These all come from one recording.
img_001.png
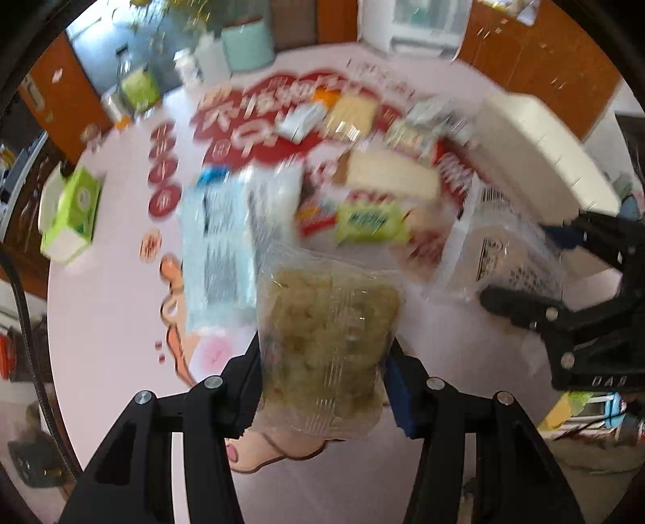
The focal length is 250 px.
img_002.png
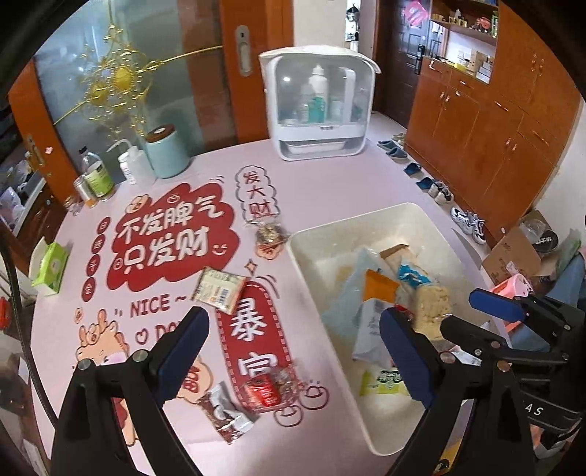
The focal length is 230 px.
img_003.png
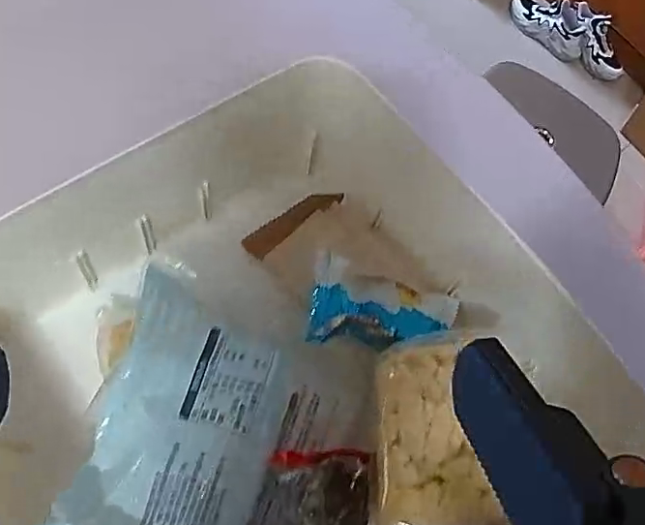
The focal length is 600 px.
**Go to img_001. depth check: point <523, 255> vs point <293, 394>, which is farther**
point <523, 255>

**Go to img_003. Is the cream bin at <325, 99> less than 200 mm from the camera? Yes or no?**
No

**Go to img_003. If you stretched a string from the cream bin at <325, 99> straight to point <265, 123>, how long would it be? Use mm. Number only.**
34

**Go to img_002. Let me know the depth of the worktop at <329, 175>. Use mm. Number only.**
527

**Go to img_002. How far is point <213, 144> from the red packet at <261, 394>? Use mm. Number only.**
705

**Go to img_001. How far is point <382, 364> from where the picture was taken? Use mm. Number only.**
88

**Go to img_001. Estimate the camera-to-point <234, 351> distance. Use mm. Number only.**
206

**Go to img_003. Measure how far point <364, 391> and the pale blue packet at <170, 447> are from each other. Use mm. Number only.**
93

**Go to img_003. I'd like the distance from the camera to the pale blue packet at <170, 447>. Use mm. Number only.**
220

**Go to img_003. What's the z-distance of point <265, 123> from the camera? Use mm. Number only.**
298

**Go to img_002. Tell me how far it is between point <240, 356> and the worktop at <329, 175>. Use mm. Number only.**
442

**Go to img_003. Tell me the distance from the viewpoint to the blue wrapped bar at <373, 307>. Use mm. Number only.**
280

